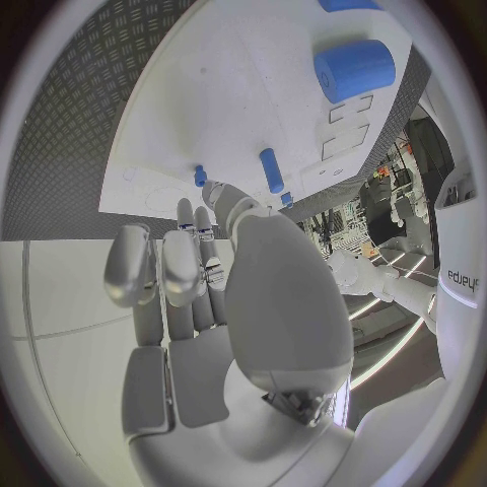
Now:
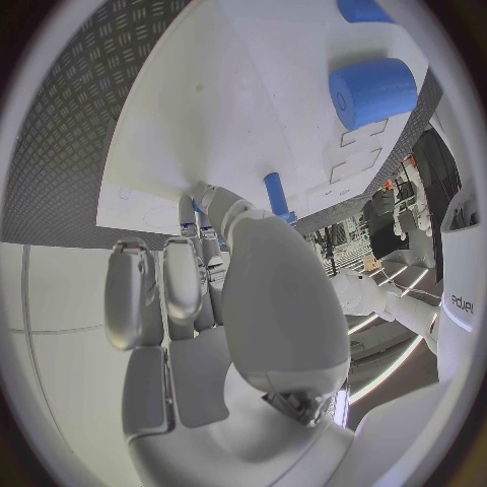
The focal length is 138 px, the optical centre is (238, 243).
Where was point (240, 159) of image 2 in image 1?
[238, 136]
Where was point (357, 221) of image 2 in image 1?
[354, 209]
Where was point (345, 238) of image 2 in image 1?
[342, 226]
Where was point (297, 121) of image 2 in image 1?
[288, 100]
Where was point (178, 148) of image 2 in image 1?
[182, 126]
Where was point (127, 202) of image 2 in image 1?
[130, 184]
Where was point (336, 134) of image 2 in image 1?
[324, 112]
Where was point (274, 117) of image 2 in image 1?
[267, 96]
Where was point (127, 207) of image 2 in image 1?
[130, 189]
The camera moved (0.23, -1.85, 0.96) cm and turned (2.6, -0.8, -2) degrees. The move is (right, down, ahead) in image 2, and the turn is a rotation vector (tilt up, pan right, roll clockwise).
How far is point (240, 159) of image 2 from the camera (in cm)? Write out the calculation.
Same point in image 1: (238, 136)
Lens distortion: too large to triangulate
Estimated depth: about 11.2 cm
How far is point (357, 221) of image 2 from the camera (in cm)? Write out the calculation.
Same point in image 1: (354, 209)
Lens distortion: too large to triangulate
Estimated depth: about 248.0 cm
